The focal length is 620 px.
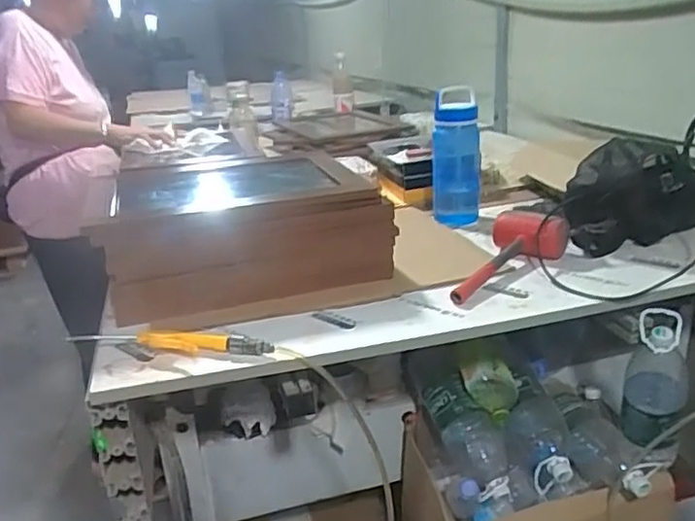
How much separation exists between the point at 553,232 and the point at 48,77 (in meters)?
1.693

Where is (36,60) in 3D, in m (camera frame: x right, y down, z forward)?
(-1.008, -0.646, 2.016)

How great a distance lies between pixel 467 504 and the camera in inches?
45.16

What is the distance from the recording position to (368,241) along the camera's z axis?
1054 mm

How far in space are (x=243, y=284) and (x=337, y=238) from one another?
0.578 feet

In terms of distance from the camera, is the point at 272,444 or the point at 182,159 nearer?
the point at 272,444

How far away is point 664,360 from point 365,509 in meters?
0.939

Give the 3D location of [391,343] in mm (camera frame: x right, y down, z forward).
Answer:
(65, 121, 910)

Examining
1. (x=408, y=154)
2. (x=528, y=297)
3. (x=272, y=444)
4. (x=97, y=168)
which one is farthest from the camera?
(x=97, y=168)

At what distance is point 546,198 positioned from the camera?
1.465 m

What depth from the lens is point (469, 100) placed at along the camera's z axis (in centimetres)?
121.0

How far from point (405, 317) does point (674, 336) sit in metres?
0.453

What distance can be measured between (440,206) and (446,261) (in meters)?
0.127

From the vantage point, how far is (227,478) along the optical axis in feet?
4.305

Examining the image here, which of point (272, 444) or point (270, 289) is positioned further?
point (272, 444)

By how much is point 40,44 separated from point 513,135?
159.0cm

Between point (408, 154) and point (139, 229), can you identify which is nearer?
point (139, 229)

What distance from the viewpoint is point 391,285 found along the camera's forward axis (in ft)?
3.595

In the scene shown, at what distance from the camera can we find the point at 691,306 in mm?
1435

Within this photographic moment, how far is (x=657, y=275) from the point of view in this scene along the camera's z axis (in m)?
1.039

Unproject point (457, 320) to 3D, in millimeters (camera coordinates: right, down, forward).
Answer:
(167, 91, 945)

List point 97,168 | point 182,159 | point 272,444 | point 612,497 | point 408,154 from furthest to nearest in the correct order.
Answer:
1. point 97,168
2. point 182,159
3. point 408,154
4. point 272,444
5. point 612,497

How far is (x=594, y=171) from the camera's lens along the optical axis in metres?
1.133
